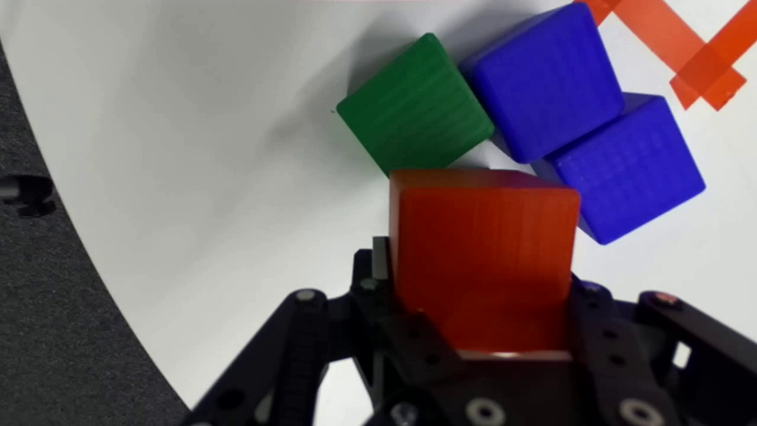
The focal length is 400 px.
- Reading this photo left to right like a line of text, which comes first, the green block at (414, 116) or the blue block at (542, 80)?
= the green block
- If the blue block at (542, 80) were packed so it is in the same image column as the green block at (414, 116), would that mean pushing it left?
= yes
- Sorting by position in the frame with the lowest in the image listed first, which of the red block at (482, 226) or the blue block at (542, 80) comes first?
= the red block
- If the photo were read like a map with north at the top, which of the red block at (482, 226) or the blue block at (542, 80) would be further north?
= the blue block
